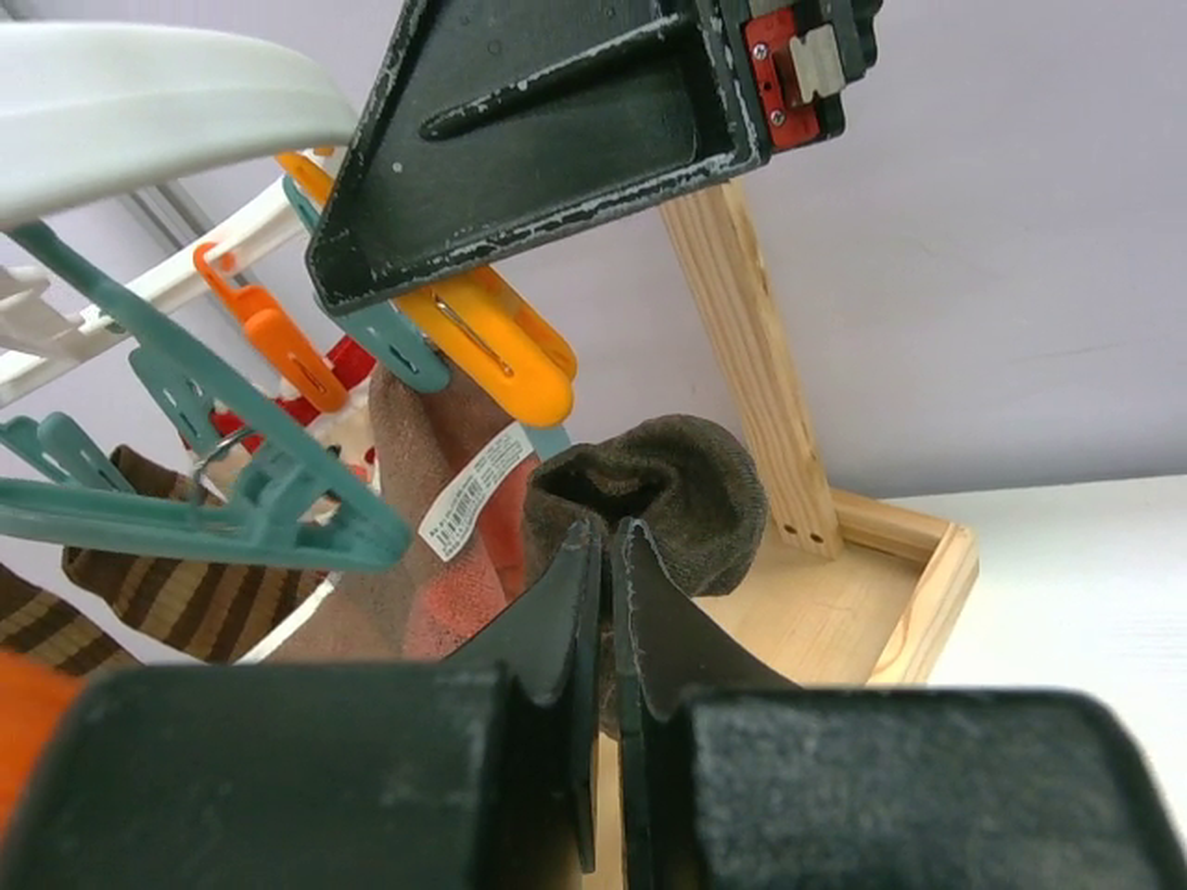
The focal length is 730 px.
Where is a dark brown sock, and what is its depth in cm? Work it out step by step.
Position in the image: (677, 497)
Edge pixels: (529, 493), (766, 512)
Apparent span = √((766 − 529)² + (512 − 493)²) = 238 px
Actual span ≈ 5.0 cm
Depth = focal length × actual span ÷ apparent span = 730 × 5.0 ÷ 238 = 15.3 cm
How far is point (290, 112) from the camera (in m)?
0.09
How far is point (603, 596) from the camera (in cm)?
10.7
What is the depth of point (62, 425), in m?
0.29
